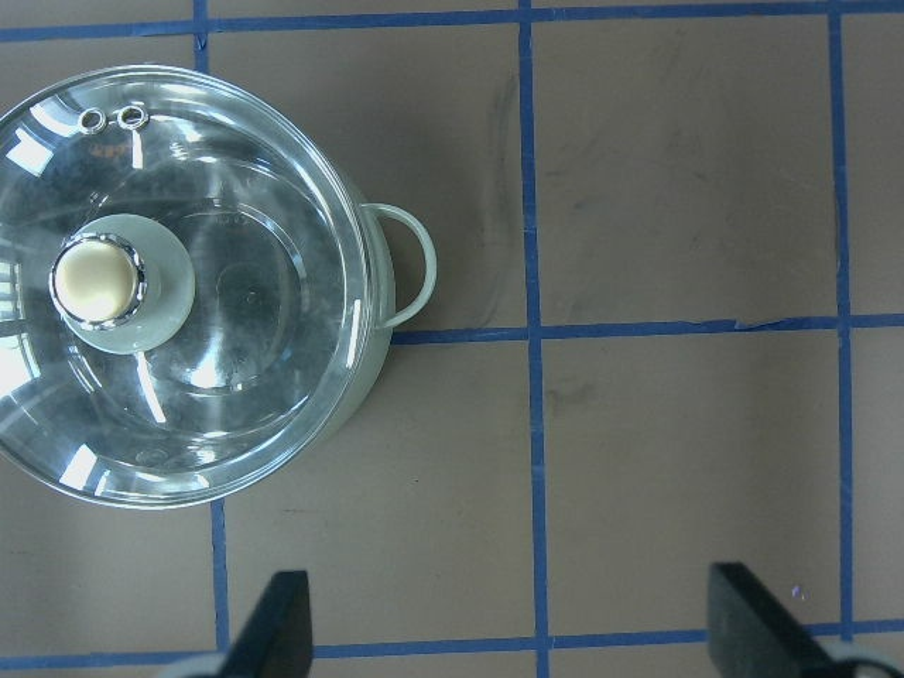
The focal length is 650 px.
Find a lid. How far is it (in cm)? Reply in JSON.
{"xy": [256, 325], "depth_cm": 44.7}
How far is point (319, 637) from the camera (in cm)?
49.7
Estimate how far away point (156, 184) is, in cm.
43.1
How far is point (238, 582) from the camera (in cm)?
49.6
